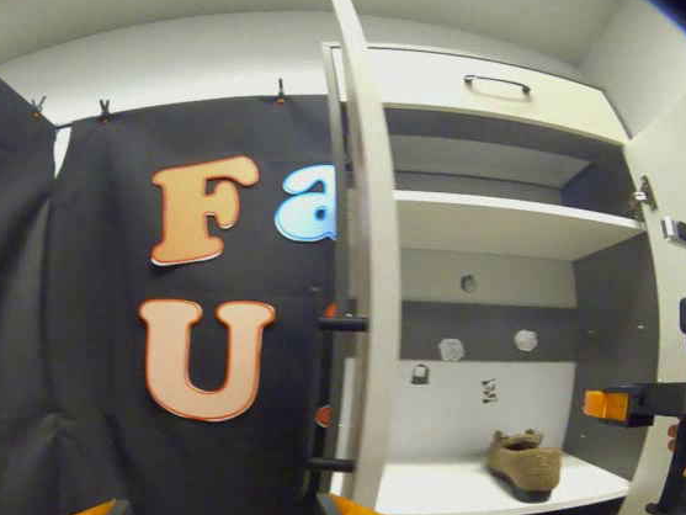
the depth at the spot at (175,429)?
805 millimetres
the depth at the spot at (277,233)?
926 millimetres
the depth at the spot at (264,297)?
888 millimetres
